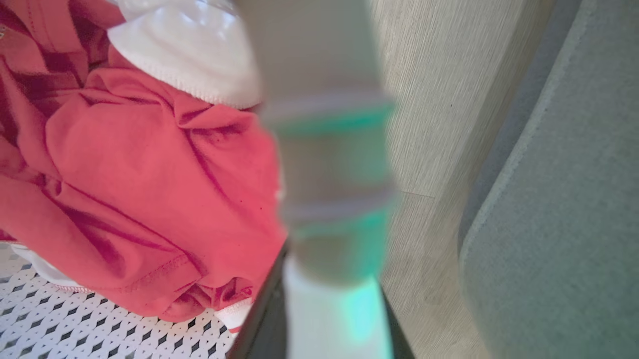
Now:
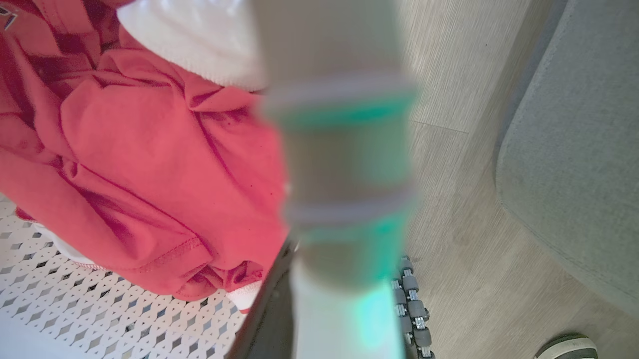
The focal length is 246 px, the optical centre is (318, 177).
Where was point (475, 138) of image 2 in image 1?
[441, 203]
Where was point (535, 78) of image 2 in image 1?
[495, 179]
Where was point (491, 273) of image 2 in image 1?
[466, 329]
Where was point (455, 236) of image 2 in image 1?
[426, 296]
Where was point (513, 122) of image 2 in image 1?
[471, 225]
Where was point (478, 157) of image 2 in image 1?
[446, 222]
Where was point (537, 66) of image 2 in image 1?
[499, 161]
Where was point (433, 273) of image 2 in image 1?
[406, 329]
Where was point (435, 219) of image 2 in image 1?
[404, 280]
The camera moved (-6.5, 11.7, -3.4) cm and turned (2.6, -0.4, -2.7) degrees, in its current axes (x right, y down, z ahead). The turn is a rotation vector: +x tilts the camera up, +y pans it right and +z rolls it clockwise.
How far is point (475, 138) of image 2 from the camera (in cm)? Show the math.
Same point in image 1: (441, 203)
Lens distortion: small
Without the rotation = (441, 203) rotated by (-2.6, 0.4, 2.7) degrees = (442, 220)
Shift in y = 220 - 138 = 82 px
Pixels from centre = 220 - 177 = 43 px
Depth = (focal length × move down - pixels from centre × move ahead) / shift = (246 × 11.7 - 43 × (-3.4)) / 82 = (2878.2 - (-146.2)) / 82 = 3024.4 / 82 = 36.9 cm
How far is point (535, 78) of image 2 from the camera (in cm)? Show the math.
Same point in image 1: (495, 179)
Lens distortion: small
Without the rotation = (495, 179) rotated by (-2.6, 0.4, 2.7) degrees = (497, 199)
Shift in y = 199 - 78 = 121 px
Pixels from centre = 199 - 177 = 22 px
Depth = (focal length × move down - pixels from centre × move ahead) / shift = (246 × 11.7 - 22 × (-3.4)) / 121 = (2878.2 - (-74.8)) / 121 = 2953 / 121 = 24.4 cm
